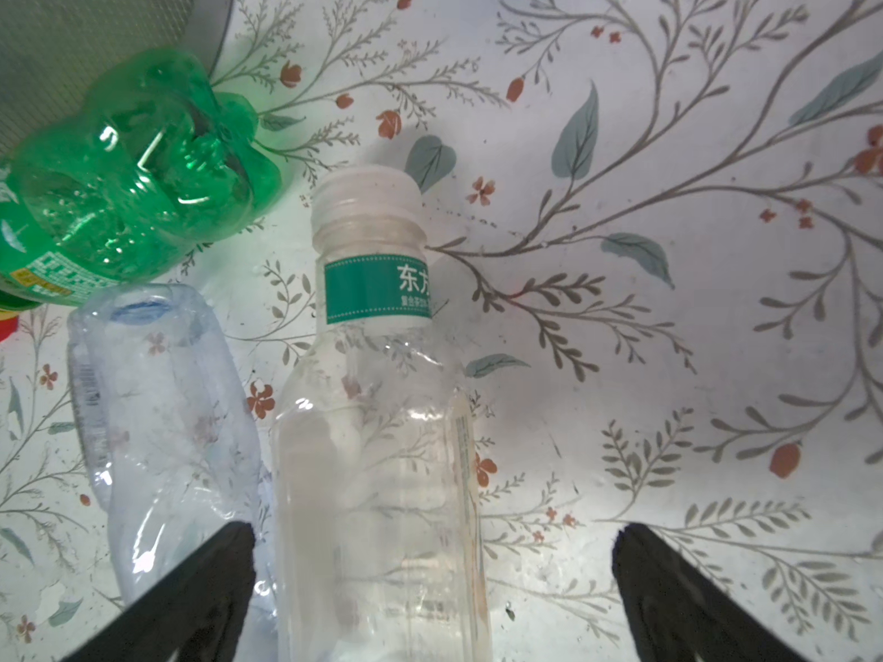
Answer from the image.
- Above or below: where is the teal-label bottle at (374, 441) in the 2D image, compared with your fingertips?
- above
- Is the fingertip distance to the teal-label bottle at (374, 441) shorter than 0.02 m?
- no
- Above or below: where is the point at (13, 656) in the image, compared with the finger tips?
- below
